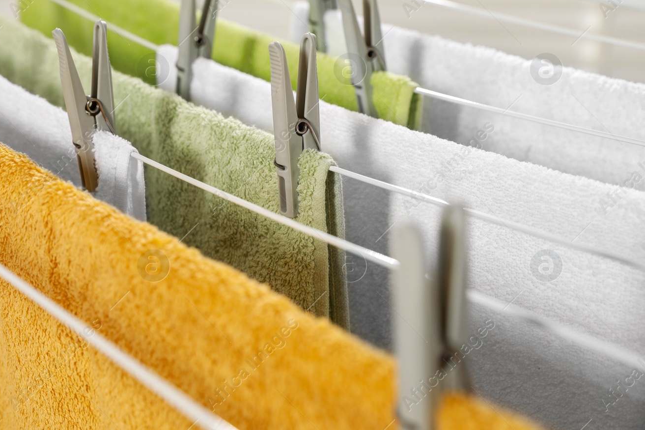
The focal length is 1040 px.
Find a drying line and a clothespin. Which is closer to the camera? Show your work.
Drying line: pixel (278, 217), depth: about 38.7 cm
Clothespin: pixel (294, 116), depth: about 42.9 cm
Comparison: 38.7 < 42.9
Closer: drying line
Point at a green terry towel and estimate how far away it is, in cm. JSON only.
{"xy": [191, 157], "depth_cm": 48.3}
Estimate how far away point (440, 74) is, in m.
0.552
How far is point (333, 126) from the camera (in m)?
0.472
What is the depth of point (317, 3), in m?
0.598
